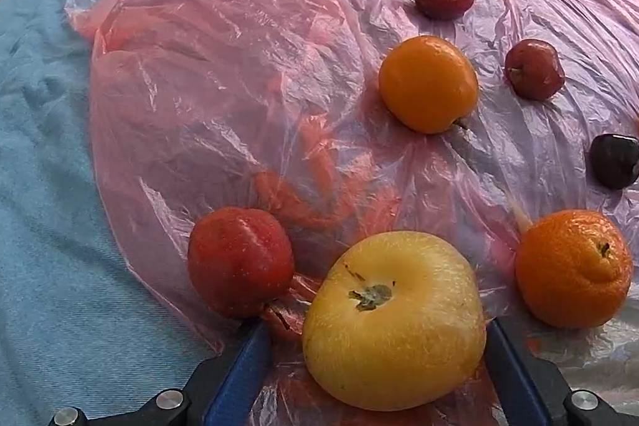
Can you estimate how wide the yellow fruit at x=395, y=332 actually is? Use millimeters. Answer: Approx. 47 millimeters.
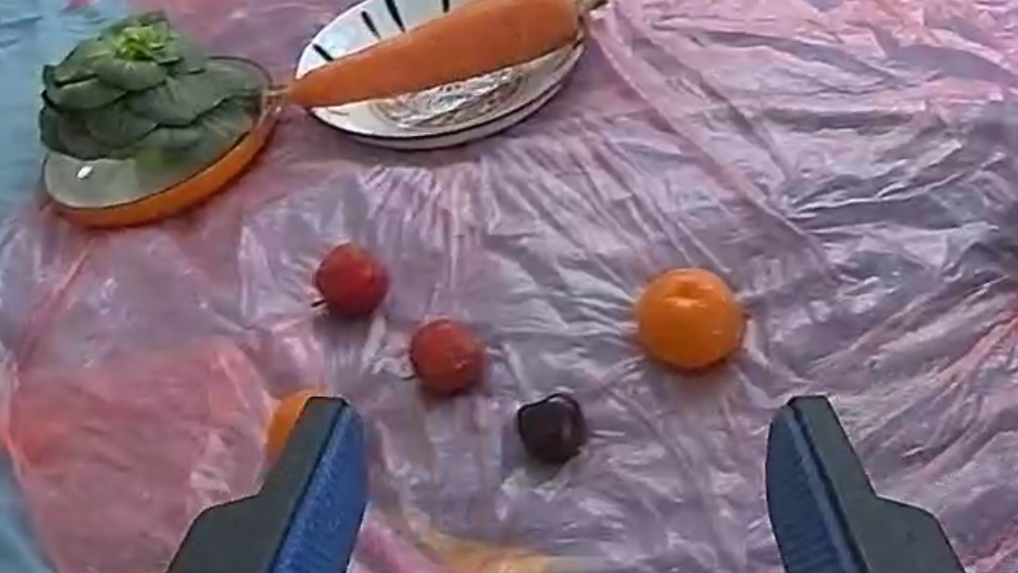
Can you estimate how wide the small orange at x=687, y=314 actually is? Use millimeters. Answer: Approx. 48 millimeters.
